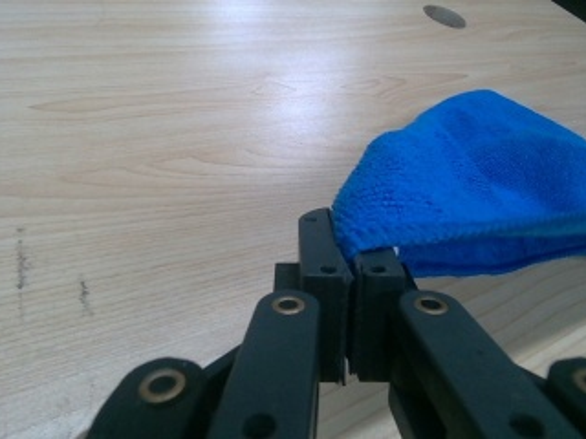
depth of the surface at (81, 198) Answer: 7.1 inches.
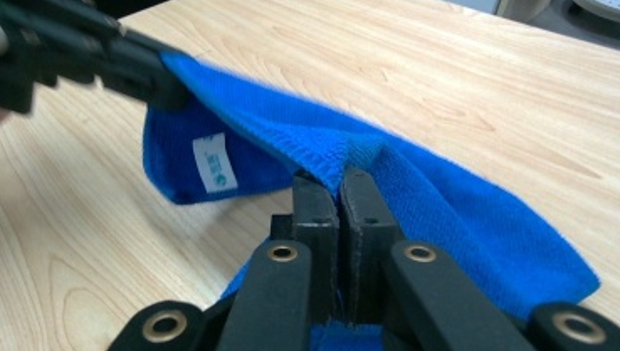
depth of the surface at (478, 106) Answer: 11.9 inches.
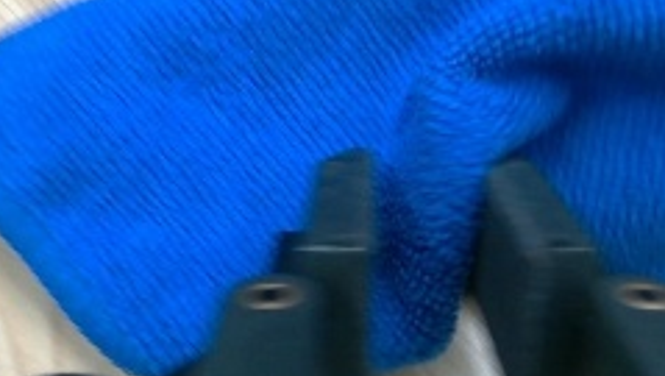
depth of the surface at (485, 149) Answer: 3.6 inches.
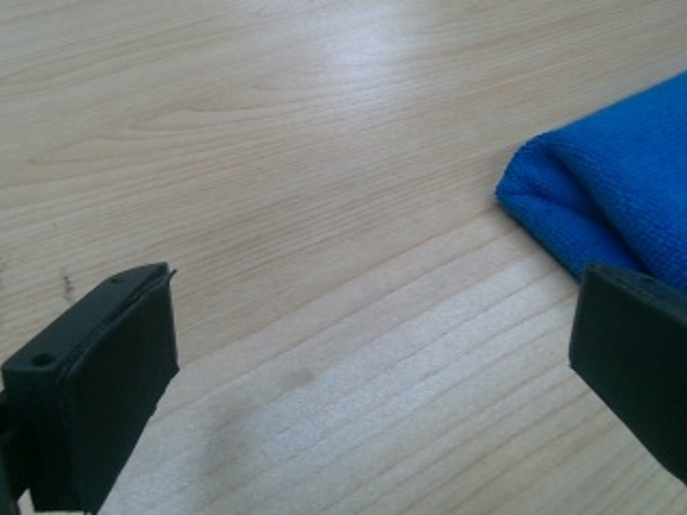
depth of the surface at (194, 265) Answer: 6.0 inches.
